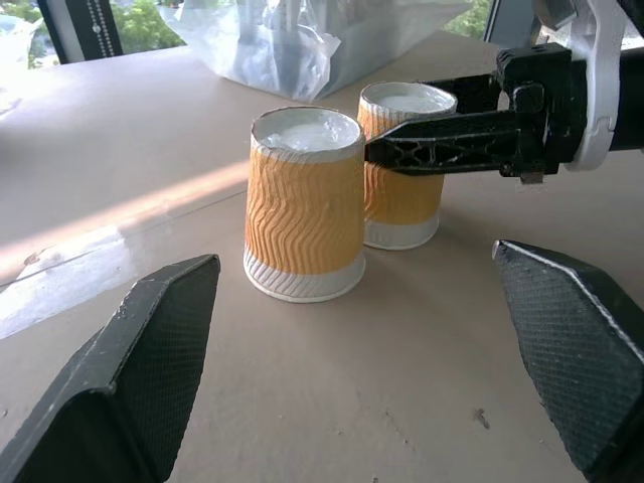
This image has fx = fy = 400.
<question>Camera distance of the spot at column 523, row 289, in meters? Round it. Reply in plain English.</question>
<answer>The spot at column 523, row 289 is at a depth of 0.09 meters.</answer>
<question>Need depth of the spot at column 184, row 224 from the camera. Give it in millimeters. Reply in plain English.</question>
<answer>The z-distance from the camera to the spot at column 184, row 224 is 269 millimeters.</answer>
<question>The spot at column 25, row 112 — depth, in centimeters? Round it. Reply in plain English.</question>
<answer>The spot at column 25, row 112 sits 41 centimeters from the camera.</answer>
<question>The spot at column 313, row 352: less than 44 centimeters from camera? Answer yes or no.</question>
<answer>Yes.</answer>
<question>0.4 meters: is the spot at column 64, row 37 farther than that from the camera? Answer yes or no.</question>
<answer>Yes.</answer>
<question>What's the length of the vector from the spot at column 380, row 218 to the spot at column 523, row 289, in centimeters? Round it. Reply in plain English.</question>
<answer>Going straight from the spot at column 380, row 218 to the spot at column 523, row 289 covers 16 centimeters.</answer>
